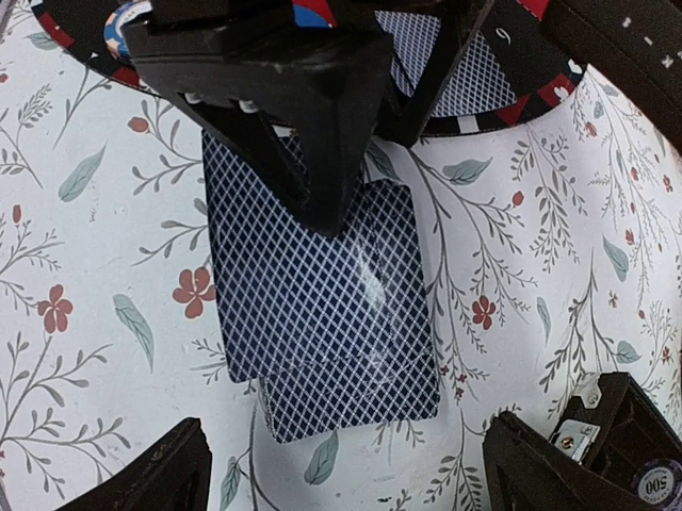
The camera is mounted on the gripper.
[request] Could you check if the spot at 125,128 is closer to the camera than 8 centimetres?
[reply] No.
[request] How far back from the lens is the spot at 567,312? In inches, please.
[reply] 6.5 inches.
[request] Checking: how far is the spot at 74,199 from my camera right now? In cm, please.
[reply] 12.3 centimetres.
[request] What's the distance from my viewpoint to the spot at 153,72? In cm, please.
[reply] 7.2 centimetres.
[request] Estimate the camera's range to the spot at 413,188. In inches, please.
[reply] 6.2 inches.
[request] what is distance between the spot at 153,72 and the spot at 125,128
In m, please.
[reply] 0.079 metres.
